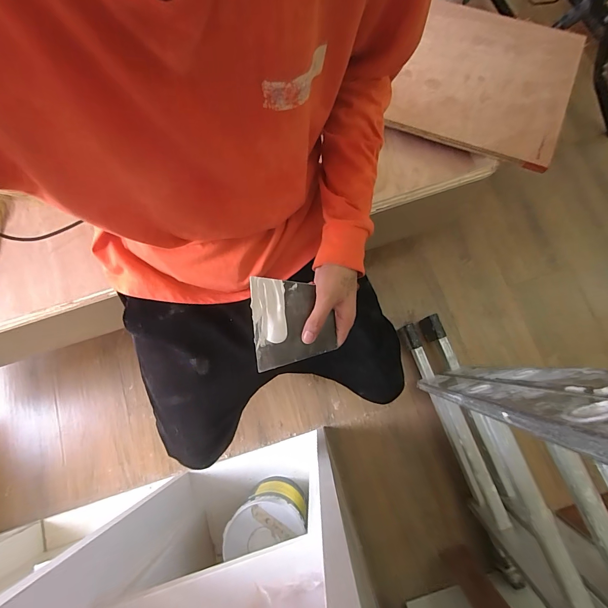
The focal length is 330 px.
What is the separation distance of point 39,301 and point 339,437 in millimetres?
771

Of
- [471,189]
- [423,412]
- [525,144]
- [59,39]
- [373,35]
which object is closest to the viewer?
[59,39]

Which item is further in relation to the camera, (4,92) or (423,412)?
(423,412)

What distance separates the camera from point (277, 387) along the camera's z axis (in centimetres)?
98.1

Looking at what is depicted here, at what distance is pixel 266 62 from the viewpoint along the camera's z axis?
241 millimetres

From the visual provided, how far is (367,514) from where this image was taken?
86.5 cm

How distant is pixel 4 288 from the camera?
0.637 meters

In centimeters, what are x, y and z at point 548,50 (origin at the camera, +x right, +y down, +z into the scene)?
(45.8, -47.4, 62.6)

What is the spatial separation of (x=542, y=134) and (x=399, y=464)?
2.694 feet

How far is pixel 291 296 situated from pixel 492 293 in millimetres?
841

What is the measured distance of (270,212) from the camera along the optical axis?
0.416 metres

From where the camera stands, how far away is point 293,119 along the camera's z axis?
29.6 cm

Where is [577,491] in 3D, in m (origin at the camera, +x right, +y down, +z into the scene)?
(0.393, 0.269, 0.480)

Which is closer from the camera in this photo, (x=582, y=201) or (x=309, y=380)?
(x=309, y=380)

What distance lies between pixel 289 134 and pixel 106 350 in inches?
38.00

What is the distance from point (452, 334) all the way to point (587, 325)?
36.8 cm

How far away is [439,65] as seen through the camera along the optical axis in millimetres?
659

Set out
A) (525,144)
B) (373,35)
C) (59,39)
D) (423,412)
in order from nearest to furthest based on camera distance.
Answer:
(59,39), (373,35), (525,144), (423,412)

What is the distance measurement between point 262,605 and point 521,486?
0.400 m

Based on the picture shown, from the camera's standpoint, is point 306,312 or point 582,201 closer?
point 306,312

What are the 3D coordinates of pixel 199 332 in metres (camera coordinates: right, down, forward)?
(-0.155, 0.043, 0.497)

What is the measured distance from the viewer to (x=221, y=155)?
30.9 centimetres

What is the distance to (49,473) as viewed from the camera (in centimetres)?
93.5
